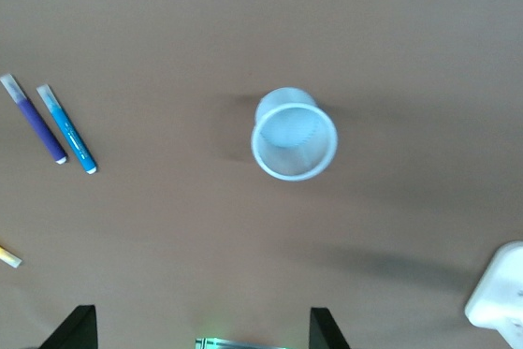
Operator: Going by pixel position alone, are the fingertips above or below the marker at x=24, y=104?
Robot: below
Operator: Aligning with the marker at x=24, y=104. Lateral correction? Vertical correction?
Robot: left by 0.263m; up by 0.130m
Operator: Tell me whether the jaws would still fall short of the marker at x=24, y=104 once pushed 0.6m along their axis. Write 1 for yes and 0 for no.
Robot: 0
